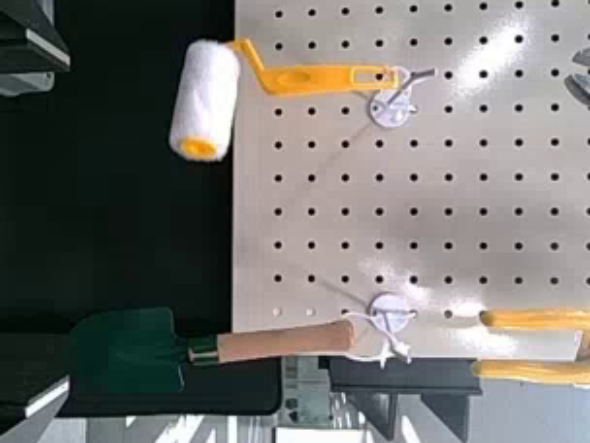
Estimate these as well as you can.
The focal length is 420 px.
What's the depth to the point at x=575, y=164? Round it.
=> The range from the camera to the point at x=575, y=164 is 0.36 metres.
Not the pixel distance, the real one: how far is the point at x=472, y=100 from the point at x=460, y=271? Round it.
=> Measured in 3D, the distance from the point at x=472, y=100 to the point at x=460, y=271 is 0.14 metres.
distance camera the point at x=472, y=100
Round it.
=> From the lens, the point at x=472, y=100 is about 0.36 metres away.
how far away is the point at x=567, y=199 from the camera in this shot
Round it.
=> The range from the camera to the point at x=567, y=199 is 0.36 metres.
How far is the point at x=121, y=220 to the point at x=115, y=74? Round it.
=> Measured point to point, the point at x=121, y=220 and the point at x=115, y=74 are 0.14 metres apart.
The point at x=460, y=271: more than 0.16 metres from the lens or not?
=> Yes.
